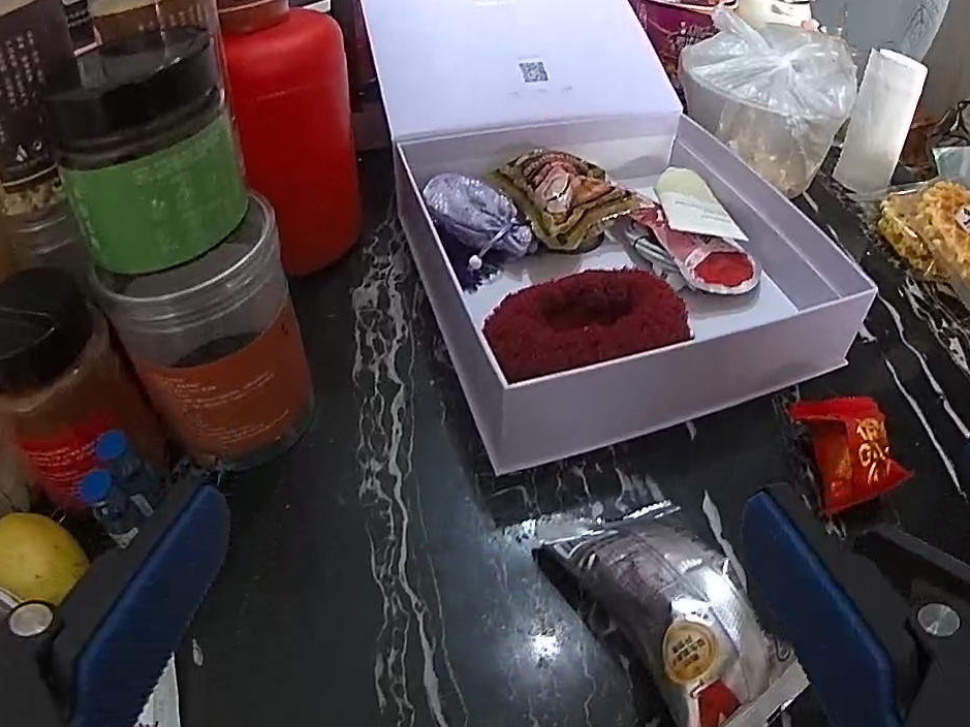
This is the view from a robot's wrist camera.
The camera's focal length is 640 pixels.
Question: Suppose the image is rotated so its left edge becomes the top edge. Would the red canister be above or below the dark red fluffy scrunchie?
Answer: above

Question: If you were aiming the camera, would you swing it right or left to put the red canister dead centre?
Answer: left

